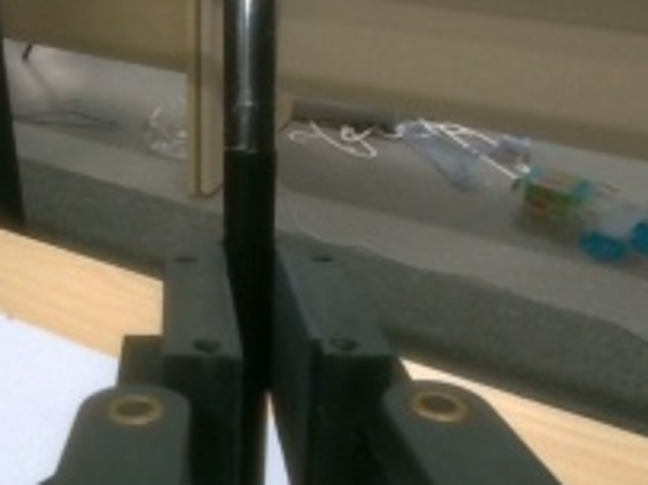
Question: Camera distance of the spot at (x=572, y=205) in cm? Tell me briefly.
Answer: The depth of the spot at (x=572, y=205) is 193 centimeters.

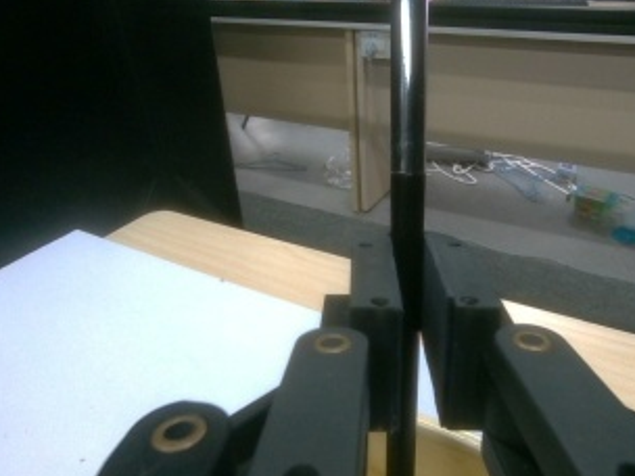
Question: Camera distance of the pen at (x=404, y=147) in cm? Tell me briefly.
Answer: The depth of the pen at (x=404, y=147) is 9 centimeters.

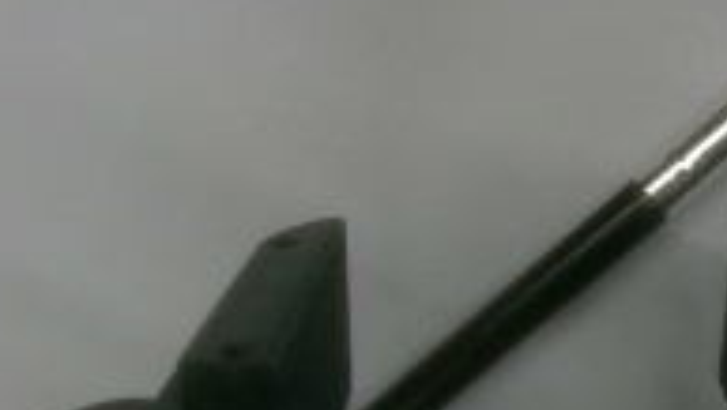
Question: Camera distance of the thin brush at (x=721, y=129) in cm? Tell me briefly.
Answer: The depth of the thin brush at (x=721, y=129) is 12 centimeters.

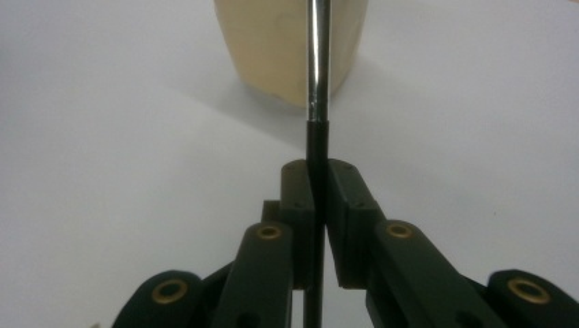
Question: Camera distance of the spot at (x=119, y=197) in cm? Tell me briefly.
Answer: The depth of the spot at (x=119, y=197) is 22 centimeters.

